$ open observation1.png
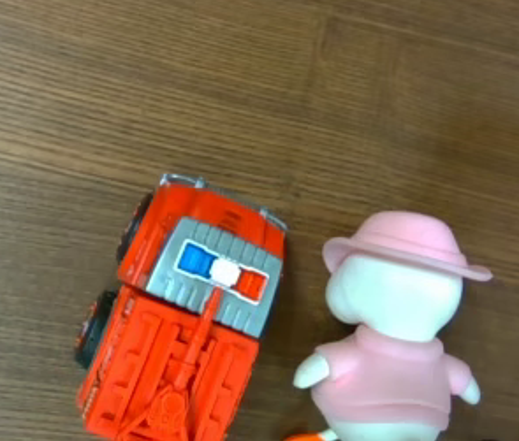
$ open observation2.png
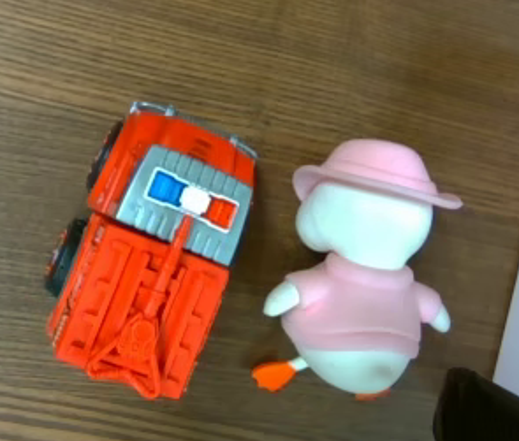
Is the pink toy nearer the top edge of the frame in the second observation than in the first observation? yes
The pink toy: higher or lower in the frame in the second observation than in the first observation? higher
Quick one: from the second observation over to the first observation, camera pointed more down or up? up
